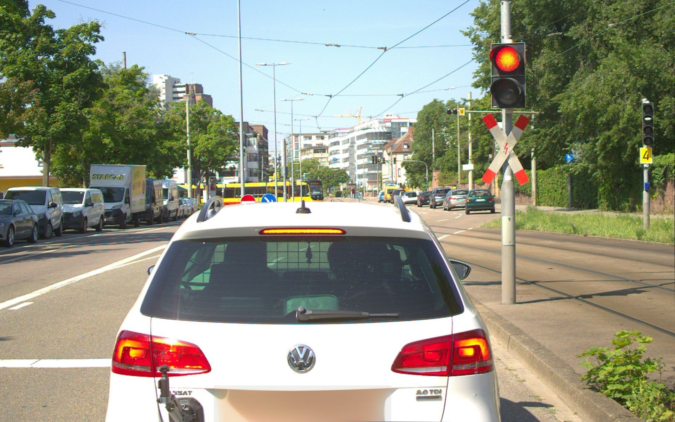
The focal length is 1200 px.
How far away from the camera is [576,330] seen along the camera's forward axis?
1152 centimetres

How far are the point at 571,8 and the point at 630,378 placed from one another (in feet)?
178

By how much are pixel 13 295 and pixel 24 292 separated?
0.53 m

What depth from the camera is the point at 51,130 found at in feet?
183

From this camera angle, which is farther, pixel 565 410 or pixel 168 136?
pixel 168 136

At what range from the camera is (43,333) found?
12.7 m

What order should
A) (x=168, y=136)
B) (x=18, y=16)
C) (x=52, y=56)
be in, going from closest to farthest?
(x=18, y=16)
(x=52, y=56)
(x=168, y=136)

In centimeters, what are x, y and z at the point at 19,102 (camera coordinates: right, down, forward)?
(-1242, -408, 4739)

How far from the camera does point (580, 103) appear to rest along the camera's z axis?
53.1 metres

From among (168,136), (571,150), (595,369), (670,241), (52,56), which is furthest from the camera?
(168,136)

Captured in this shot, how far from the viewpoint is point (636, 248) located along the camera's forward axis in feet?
86.6

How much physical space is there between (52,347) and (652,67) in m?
43.7

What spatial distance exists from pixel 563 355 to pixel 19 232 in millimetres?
29780

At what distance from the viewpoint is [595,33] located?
181ft

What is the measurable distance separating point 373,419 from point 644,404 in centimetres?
307

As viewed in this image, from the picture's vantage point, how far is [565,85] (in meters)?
60.5

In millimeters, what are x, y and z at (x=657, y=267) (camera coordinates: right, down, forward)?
(5406, 1012, 20193)

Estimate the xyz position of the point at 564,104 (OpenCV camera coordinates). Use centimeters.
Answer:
(1176, -520, 6192)

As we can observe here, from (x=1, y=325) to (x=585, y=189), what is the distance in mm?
56967

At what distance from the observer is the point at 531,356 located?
34.0 feet

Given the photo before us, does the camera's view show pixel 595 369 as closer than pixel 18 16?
Yes

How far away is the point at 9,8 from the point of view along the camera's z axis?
3350cm

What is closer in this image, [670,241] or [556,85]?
[670,241]
